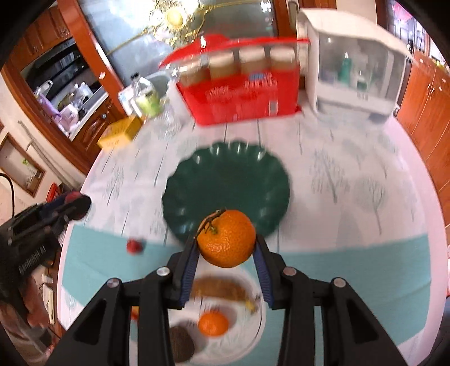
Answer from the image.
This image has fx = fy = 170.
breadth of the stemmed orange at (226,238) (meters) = 0.04
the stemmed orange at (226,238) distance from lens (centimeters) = 10
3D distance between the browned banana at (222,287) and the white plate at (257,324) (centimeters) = 9
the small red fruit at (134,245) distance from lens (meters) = 0.29
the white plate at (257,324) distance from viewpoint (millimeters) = 204
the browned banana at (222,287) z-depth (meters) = 0.22
